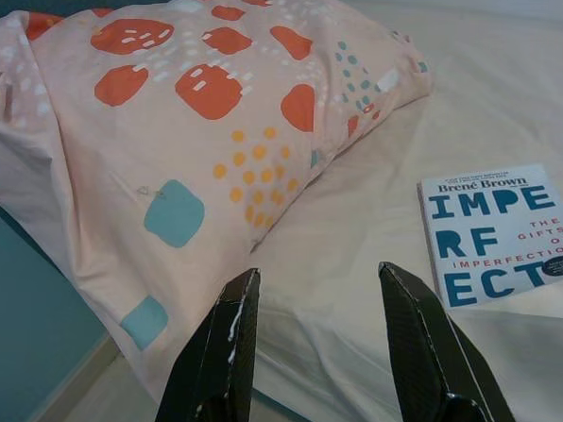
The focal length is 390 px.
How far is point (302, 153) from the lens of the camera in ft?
1.377

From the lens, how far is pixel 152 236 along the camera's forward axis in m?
0.328

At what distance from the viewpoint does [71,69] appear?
378 millimetres

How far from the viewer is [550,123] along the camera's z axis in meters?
0.575

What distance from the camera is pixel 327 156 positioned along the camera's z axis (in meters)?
0.455

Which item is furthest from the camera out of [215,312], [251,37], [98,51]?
[251,37]

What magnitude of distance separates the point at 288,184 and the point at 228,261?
0.110 m

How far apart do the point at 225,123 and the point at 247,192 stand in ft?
0.241

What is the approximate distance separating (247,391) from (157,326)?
0.258 meters

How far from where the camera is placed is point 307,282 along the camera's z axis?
15.55 inches

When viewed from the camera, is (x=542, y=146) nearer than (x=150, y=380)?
No

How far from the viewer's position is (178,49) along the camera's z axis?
1.370 feet

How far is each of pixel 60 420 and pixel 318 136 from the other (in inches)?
29.57

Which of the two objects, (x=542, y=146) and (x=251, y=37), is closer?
(x=251, y=37)

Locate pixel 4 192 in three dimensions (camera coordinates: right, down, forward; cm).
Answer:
(-26.5, -1.8, 37.6)

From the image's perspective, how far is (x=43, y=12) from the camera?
0.440 m

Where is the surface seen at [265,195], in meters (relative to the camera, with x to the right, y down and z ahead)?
(-0.015, -0.015, 0.380)

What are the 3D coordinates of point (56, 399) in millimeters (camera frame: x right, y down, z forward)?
(-427, 359, 739)

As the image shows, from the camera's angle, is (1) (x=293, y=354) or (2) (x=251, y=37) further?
(2) (x=251, y=37)

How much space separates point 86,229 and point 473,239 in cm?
37.9

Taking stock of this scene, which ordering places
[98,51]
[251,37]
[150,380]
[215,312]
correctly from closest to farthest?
[215,312] → [150,380] → [98,51] → [251,37]

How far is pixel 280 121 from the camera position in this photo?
409 millimetres

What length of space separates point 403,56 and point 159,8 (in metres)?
0.352
